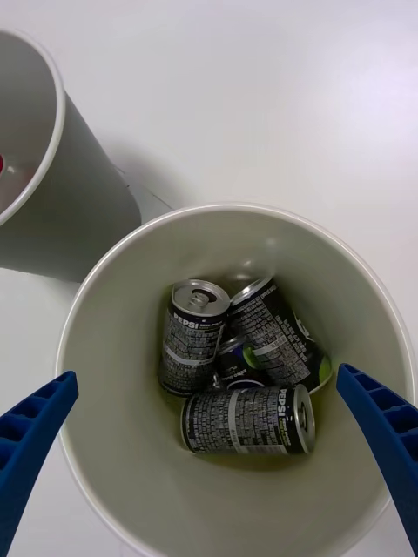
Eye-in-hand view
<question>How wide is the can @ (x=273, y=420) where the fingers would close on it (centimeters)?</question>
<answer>~4.9cm</answer>
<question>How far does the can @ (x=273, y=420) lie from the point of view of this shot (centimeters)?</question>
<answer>~26.2cm</answer>
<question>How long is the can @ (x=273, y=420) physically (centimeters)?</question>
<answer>~11.3cm</answer>
